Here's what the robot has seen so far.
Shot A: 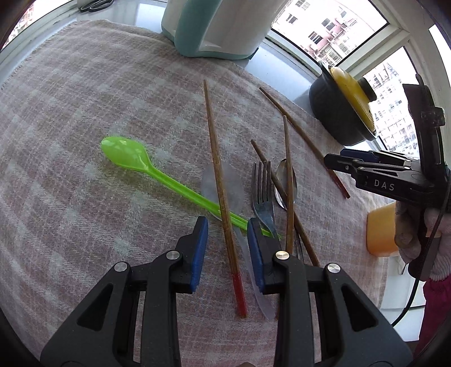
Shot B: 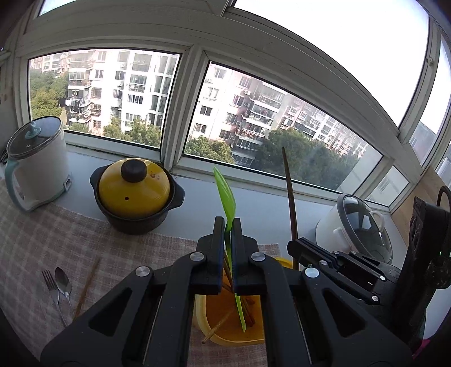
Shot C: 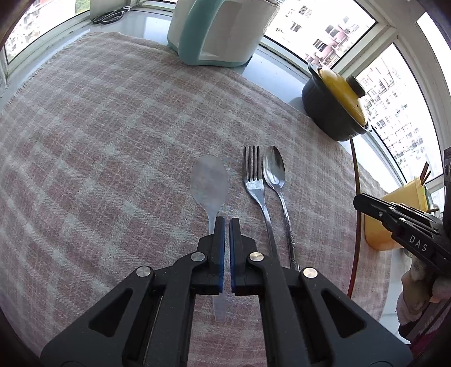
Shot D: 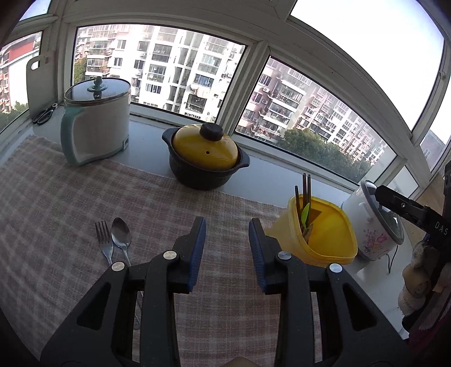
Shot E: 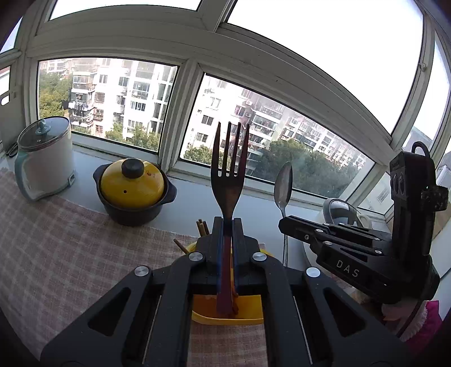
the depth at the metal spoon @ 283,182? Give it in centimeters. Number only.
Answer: 17.5
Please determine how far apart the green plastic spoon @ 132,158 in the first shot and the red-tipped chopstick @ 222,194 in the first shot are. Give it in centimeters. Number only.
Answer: 7.5
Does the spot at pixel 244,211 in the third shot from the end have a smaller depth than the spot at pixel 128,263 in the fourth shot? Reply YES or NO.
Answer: YES
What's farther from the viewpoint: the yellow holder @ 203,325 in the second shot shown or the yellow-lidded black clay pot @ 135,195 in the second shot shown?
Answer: yellow-lidded black clay pot
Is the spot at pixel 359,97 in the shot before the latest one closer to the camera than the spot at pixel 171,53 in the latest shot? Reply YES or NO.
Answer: NO
